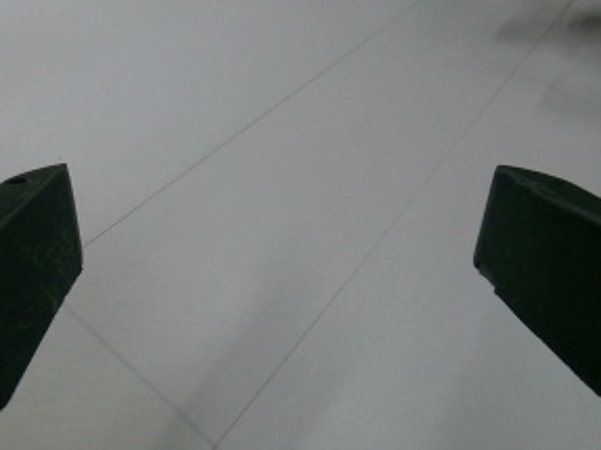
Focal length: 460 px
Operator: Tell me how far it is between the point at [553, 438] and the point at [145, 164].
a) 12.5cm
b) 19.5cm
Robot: b)
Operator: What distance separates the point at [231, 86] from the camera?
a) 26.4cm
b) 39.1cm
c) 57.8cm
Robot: a)
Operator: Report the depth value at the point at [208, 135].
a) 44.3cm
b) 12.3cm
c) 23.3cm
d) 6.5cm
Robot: c)
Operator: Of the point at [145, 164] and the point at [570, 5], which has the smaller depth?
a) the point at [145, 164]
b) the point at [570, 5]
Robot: a)
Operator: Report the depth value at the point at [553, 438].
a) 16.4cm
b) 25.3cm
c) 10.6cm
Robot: a)
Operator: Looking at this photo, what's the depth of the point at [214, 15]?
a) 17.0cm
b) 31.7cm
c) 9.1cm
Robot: b)
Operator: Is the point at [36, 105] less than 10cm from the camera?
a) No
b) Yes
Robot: a)
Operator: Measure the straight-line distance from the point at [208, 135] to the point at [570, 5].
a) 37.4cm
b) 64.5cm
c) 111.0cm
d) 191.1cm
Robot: a)
